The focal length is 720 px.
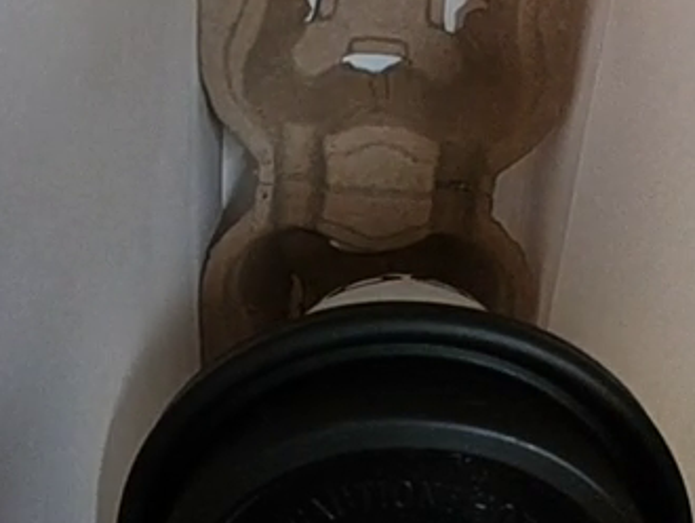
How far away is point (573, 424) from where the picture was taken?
90 millimetres

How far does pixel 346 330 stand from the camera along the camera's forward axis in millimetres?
91

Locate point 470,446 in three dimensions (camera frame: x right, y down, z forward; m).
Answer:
(0.014, 0.022, 0.081)

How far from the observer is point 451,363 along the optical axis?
0.302ft

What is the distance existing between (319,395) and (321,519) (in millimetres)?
16

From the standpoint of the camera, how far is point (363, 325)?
0.091m

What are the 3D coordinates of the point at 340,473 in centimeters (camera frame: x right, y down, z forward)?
(-0.1, 2.5, 8.3)

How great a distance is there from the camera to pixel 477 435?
8.1cm

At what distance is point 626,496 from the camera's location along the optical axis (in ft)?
0.272

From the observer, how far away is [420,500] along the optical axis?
0.273ft

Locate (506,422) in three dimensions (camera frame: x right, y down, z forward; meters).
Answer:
(0.019, 0.019, 0.083)

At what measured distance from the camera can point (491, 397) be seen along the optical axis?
0.087 metres

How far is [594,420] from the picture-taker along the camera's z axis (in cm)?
9.4
